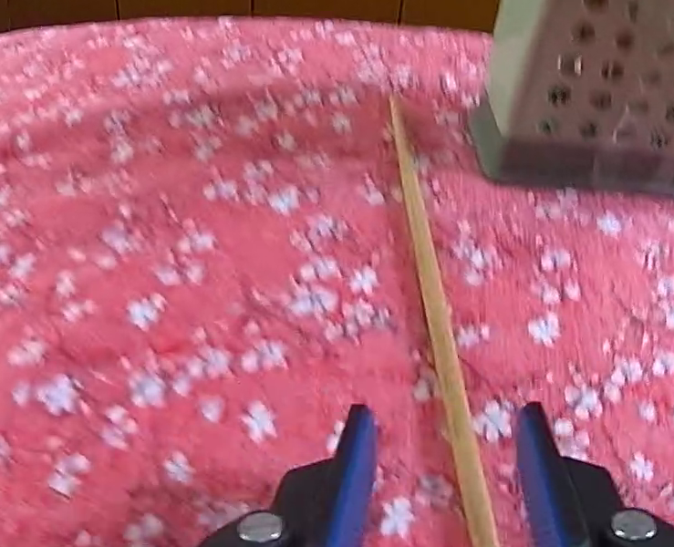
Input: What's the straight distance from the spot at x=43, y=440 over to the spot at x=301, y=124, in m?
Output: 0.170
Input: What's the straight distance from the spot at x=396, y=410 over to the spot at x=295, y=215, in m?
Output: 0.087
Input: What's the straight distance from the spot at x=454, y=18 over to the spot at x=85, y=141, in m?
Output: 1.286
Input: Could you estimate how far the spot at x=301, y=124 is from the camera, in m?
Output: 0.248
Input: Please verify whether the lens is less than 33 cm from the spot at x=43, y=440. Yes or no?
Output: yes
